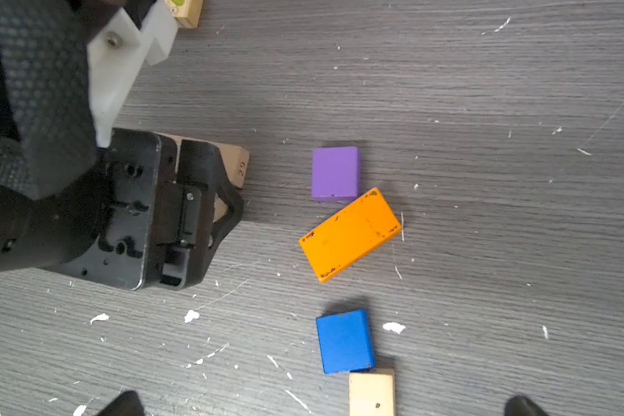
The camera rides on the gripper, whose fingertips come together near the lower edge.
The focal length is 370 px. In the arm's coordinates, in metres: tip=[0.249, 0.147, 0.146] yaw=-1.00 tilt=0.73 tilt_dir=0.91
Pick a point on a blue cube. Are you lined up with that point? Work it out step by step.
Blue cube: pixel (345, 341)
Going straight down, the gripper lands at: (388, 340)
Error right in the picture ≈ -0.023 m
Error up in the picture ≈ 0.002 m
Picture right, in the arm's axes = (cos(yaw), sin(yaw)) = (cos(-1.00), sin(-1.00)) = (0.540, -0.841)
Picture up, in the arm's axes = (-sin(yaw), cos(yaw)) = (0.841, 0.540)
Move = error right × picture right + error up × picture up = -0.023 × (0.540, -0.841) + 0.002 × (0.841, 0.540) = (-0.011, 0.020) m
Goal = tip + move = (0.249, 0.147) + (-0.011, 0.020) = (0.238, 0.167) m
Distance to move = √((-0.011)² + 0.020²) = 0.023 m
Lined up (within 0.02 m)? 0.023 ≥ 0.02, so no
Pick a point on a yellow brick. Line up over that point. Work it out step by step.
Yellow brick: pixel (364, 226)
Going straight down, the gripper lands at: (388, 340)
Error right in the picture ≈ -0.009 m
Error up in the picture ≈ 0.063 m
Picture right, in the arm's axes = (cos(yaw), sin(yaw)) = (cos(-1.00), sin(-1.00)) = (0.540, -0.841)
Picture up, in the arm's axes = (-sin(yaw), cos(yaw)) = (0.841, 0.540)
Move = error right × picture right + error up × picture up = -0.009 × (0.540, -0.841) + 0.063 × (0.841, 0.540) = (0.048, 0.042) m
Goal = tip + move = (0.249, 0.147) + (0.048, 0.042) = (0.297, 0.189) m
Distance to move = √(0.048² + 0.042²) = 0.064 m
Already lined up (within 0.02 m)? 0.064 ≥ 0.02, so no
